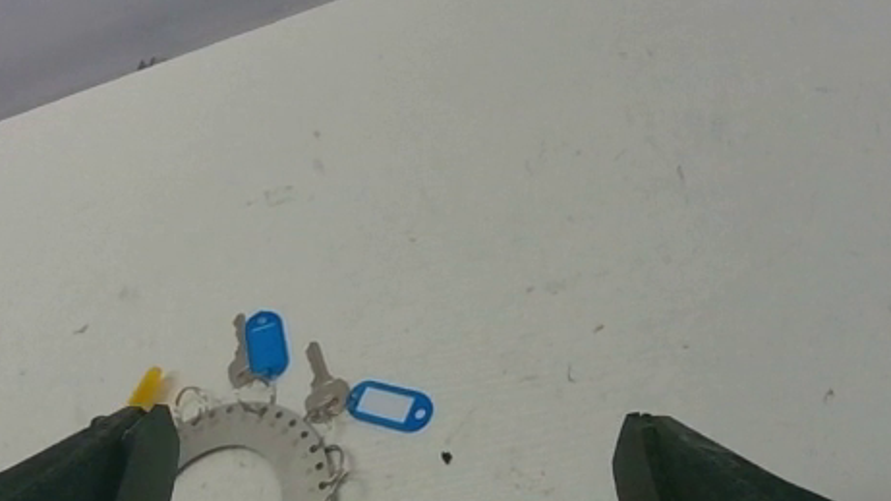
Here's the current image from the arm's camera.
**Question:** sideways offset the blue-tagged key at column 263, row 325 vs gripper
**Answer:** Left by 0.083 m

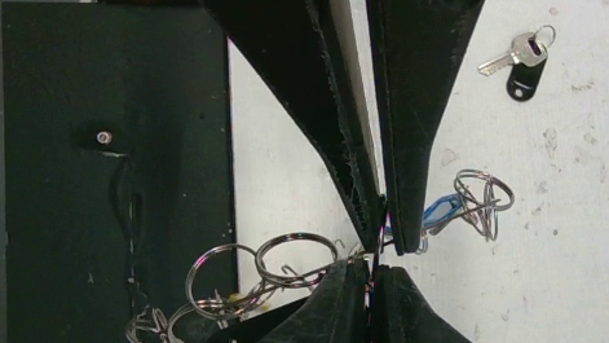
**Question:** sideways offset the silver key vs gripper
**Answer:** Right by 0.111 m

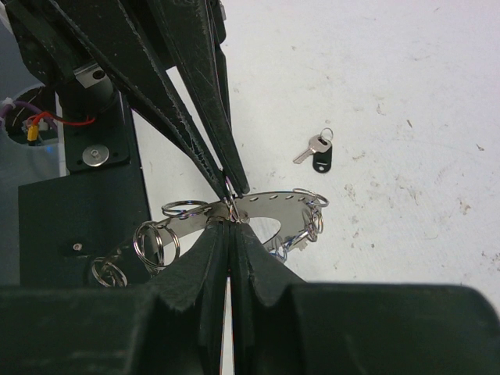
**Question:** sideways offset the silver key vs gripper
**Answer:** Right by 0.107 m

